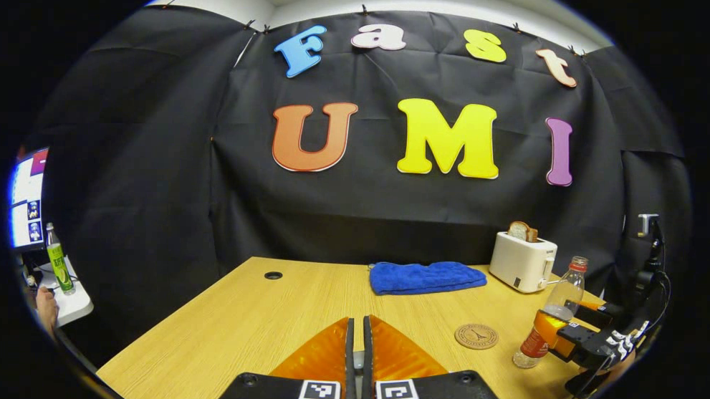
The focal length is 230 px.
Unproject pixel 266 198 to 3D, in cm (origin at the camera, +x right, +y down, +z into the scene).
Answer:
(-30.4, -1.1, 74.5)

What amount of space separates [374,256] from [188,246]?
2.179 feet

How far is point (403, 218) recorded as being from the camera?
2.221 feet

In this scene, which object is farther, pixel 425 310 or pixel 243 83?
pixel 243 83

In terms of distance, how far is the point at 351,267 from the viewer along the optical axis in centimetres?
69.3

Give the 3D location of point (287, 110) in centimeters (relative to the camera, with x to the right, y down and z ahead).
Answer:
(-25.0, -38.3, 77.7)

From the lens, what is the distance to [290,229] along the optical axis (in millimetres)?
741

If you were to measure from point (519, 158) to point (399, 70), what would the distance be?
0.55m

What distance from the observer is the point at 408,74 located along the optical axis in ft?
2.32

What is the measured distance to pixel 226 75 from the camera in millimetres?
764

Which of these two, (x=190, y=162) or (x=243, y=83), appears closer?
(x=190, y=162)

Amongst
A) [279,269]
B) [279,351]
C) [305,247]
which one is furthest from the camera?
[305,247]

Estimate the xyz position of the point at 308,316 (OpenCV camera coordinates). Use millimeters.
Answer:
(-96, 263, 395)

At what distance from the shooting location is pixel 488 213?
0.64 meters

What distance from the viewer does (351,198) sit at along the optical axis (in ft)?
2.32

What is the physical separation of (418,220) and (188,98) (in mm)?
974

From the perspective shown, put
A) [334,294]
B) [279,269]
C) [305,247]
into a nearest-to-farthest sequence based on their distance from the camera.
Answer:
[334,294], [279,269], [305,247]

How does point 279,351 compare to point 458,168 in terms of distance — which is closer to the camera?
point 279,351

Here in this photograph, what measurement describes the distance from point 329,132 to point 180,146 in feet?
1.78

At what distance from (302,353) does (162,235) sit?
2.543 ft

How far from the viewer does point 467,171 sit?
0.66m

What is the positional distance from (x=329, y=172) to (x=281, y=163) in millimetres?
175

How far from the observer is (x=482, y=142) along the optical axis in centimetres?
65.3
